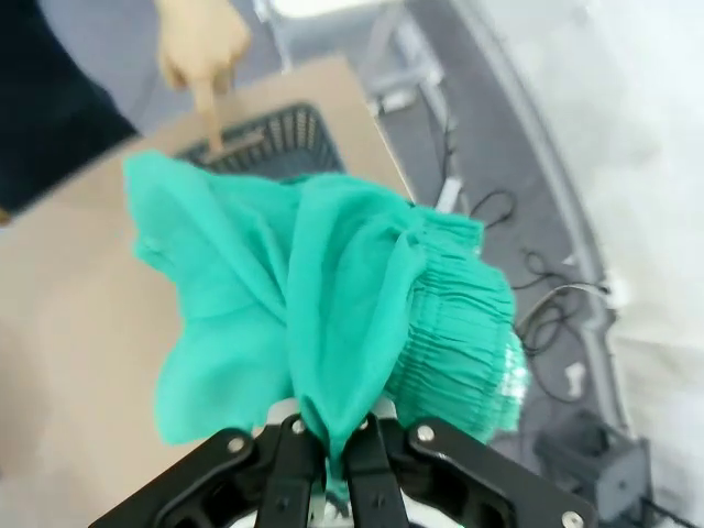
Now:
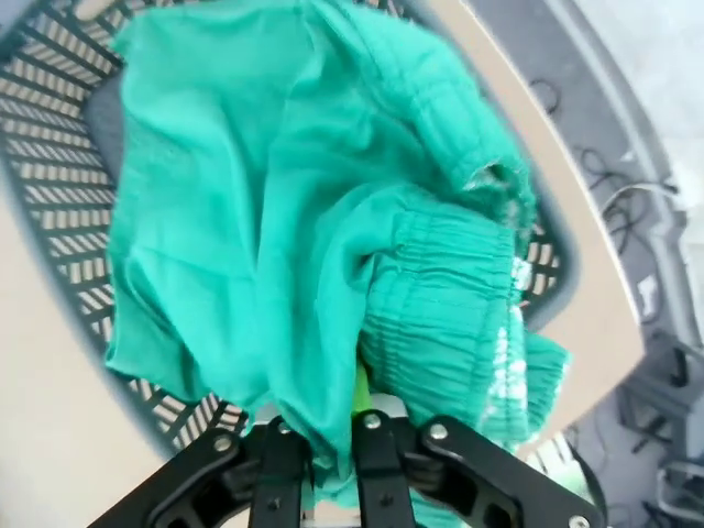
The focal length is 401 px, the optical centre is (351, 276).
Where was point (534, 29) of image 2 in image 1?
[503, 145]
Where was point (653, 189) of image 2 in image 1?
[589, 289]
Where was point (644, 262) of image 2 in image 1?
[573, 350]
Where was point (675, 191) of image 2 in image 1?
[607, 292]
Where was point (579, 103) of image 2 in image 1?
[531, 212]
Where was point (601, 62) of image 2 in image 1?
[558, 177]
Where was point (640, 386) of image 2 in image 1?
[558, 455]
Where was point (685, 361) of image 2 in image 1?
[607, 440]
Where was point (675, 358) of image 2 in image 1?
[599, 436]
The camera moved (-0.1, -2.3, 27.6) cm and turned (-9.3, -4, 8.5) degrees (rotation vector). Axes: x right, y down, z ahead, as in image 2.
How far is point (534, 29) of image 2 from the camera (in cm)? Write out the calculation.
In image 1: (503, 145)
Lens distortion: too large to triangulate
Depth: about 109.4 cm
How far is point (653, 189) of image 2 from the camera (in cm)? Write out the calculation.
In image 1: (589, 289)
Lens distortion: too large to triangulate
Depth: about 117.4 cm
